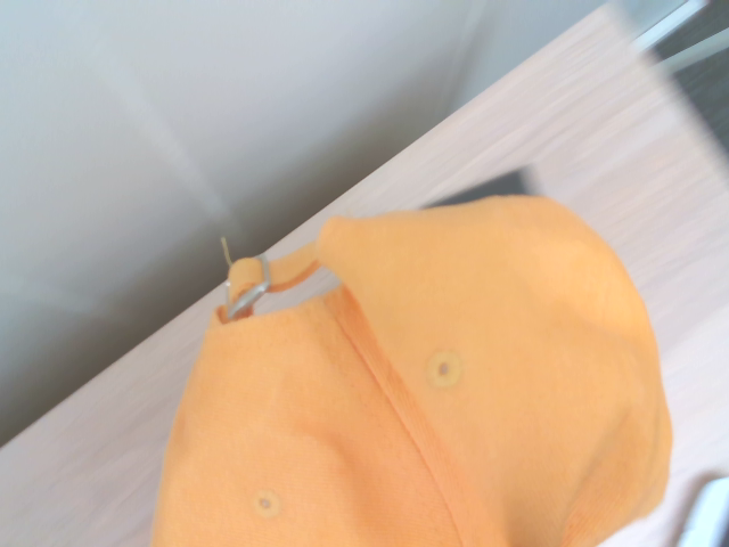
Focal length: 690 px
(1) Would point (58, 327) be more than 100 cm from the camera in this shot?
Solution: No
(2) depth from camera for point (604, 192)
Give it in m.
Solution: About 0.383 m
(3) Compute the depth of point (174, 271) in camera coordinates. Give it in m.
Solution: About 0.548 m
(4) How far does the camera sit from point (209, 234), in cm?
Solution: About 52.7 cm
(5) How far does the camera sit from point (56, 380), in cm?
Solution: About 58.4 cm
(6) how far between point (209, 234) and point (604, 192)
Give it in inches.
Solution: About 11.4 in
